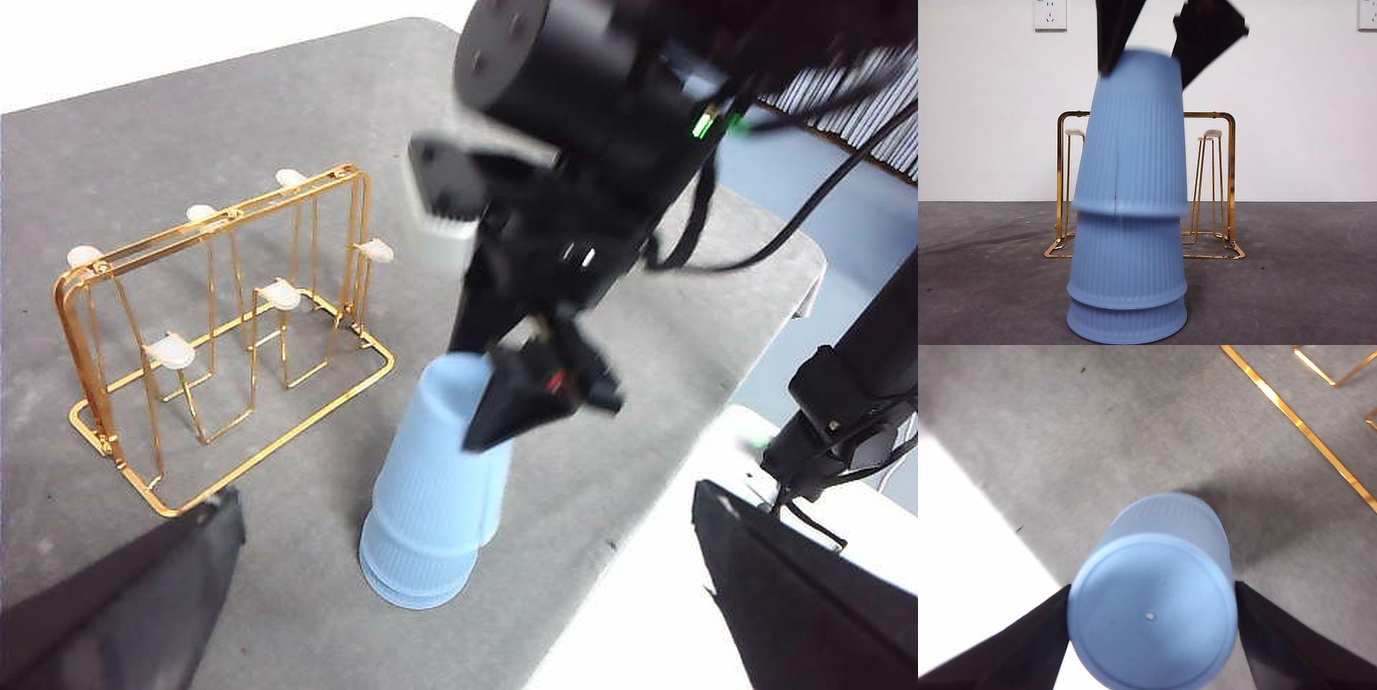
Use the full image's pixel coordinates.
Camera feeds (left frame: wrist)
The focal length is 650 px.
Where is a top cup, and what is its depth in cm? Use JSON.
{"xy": [455, 430], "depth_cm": 34.5}
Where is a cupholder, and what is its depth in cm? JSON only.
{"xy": [217, 338], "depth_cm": 58.5}
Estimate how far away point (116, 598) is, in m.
0.086
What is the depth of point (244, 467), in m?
0.506
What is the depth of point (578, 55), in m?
0.236
